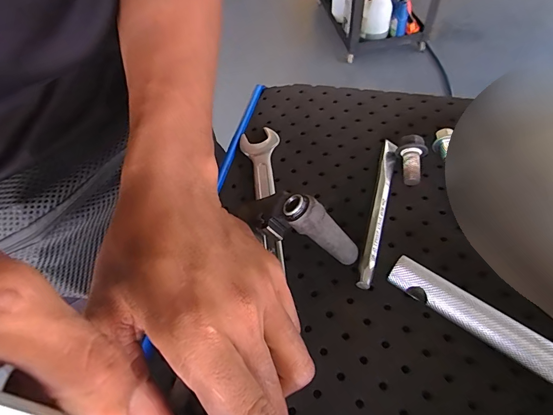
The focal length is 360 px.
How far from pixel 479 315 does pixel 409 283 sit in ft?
0.13

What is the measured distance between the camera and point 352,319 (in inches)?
8.66

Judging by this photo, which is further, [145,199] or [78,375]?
[145,199]

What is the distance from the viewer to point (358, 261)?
235 millimetres

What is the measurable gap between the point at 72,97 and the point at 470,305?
313 mm

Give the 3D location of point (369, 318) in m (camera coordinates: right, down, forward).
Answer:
(0.057, 0.068, 0.219)

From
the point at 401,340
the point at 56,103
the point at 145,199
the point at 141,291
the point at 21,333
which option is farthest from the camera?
the point at 56,103

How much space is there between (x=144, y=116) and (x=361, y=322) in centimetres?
18.1

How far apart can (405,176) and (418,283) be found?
0.304 feet

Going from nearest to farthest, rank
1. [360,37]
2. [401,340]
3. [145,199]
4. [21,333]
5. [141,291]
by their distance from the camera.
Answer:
1. [21,333]
2. [141,291]
3. [145,199]
4. [401,340]
5. [360,37]

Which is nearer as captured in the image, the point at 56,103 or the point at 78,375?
the point at 78,375

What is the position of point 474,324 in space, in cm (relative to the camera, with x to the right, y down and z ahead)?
(11.1, 6.6, 20.0)

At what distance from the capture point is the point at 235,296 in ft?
0.54

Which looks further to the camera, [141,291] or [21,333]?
[141,291]

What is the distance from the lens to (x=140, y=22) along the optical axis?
254 mm

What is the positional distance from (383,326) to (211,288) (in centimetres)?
11.4

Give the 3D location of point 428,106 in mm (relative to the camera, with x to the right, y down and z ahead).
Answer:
(139, -92, 327)

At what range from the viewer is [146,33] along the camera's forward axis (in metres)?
0.25

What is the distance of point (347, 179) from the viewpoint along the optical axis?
28.5 centimetres

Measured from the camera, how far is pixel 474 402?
0.622 feet

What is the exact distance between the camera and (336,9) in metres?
2.08

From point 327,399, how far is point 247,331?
0.235ft

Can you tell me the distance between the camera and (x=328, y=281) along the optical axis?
0.24 metres
